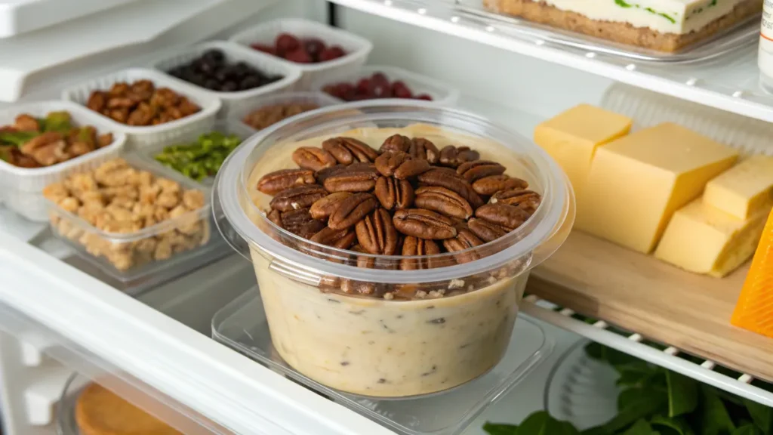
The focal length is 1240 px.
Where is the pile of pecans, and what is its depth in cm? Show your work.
Pixel: (396, 199)
Opposite edges: (257, 188), (536, 207)
Apparent span = √((536 − 257)² + (207 − 188)²) = 280 px
Actual span ≈ 12.1 cm
Depth = focal length × actual span ÷ apparent span = 1240 × 12.1 ÷ 280 = 53.6 cm
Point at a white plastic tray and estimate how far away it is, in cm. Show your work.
Pixel: (152, 130)
Opposite edges: (62, 91), (215, 116)
Apparent span = √((215 − 62)² + (116 − 91)²) = 155 px
Actual span ≈ 9.1 cm
Depth = focal length × actual span ÷ apparent span = 1240 × 9.1 ÷ 155 = 72.8 cm
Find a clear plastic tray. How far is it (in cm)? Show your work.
Pixel: (147, 234)
Opposite edges: (56, 236), (218, 236)
Apparent span = 218 − 56 = 162 px
Actual span ≈ 8.3 cm
Depth = focal length × actual span ÷ apparent span = 1240 × 8.3 ÷ 162 = 63.5 cm
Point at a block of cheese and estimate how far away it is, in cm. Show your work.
Pixel: (648, 183)
Opposite edges: (578, 227), (712, 141)
Apparent span = √((712 − 578)² + (227 − 141)²) = 159 px
Actual span ≈ 7.9 cm
Depth = focal length × actual span ÷ apparent span = 1240 × 7.9 ÷ 159 = 61.6 cm
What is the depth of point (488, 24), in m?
0.572
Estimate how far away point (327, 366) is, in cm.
53.5
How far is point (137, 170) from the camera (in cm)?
67.8
